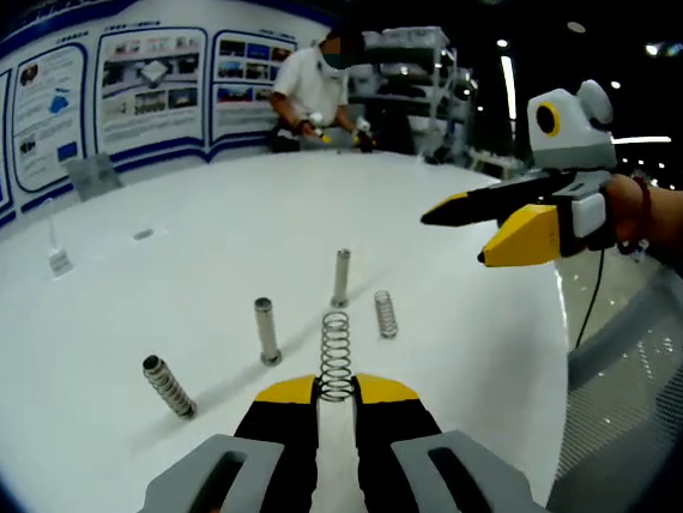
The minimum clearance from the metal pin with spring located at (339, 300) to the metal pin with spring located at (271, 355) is 3.0 in.
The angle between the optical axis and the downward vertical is 60°.
